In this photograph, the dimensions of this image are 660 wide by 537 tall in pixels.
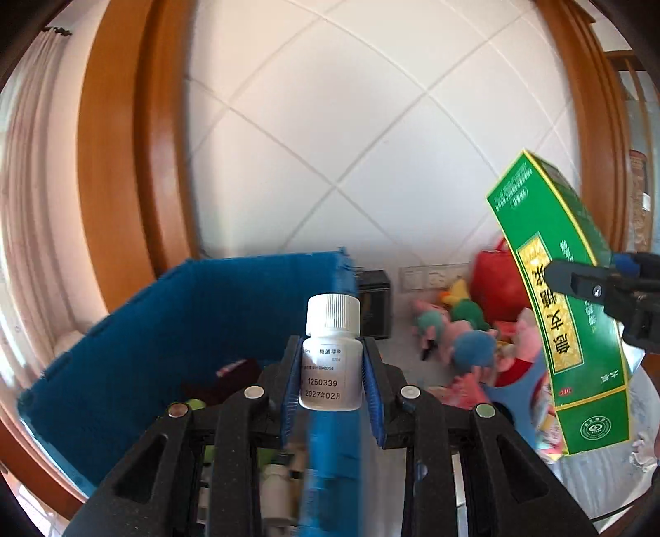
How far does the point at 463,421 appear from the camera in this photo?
0.067 metres

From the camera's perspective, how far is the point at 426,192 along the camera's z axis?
0.693m

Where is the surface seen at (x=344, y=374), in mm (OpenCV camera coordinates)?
(7, 43, 107)

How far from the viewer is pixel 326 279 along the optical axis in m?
0.574

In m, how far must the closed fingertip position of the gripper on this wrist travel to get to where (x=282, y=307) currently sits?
0.490

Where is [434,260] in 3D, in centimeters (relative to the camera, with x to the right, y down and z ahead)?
(34.3, -5.7, 77.4)

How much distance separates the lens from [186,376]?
0.476 m

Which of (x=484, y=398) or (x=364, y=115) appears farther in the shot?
(x=364, y=115)

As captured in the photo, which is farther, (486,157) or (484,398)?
(486,157)

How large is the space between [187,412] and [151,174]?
736 millimetres

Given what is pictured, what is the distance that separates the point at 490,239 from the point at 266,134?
784mm

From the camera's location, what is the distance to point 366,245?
756mm

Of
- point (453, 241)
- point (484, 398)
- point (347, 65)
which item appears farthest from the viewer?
point (453, 241)

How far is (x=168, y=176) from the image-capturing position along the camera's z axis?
55.2 centimetres

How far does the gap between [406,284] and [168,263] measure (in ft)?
2.439

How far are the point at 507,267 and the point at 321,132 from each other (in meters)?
0.671

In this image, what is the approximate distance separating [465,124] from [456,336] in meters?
0.633

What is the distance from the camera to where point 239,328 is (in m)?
0.635

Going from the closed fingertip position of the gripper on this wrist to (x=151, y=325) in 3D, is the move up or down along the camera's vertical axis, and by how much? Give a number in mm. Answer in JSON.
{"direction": "down", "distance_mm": 59}

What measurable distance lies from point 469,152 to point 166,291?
2.991ft

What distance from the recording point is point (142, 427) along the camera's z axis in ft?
1.024

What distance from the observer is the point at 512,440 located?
0.049 metres

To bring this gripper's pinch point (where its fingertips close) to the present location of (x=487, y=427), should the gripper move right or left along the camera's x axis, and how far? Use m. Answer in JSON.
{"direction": "right", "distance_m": 0.050}

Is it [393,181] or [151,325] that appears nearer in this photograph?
[151,325]

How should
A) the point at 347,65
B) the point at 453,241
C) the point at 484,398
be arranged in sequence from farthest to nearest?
the point at 453,241 → the point at 347,65 → the point at 484,398

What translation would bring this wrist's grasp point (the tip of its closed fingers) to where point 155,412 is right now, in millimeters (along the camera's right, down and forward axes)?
(-335, 225, 225)

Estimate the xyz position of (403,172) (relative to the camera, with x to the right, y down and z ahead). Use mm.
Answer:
(215, -306, 673)
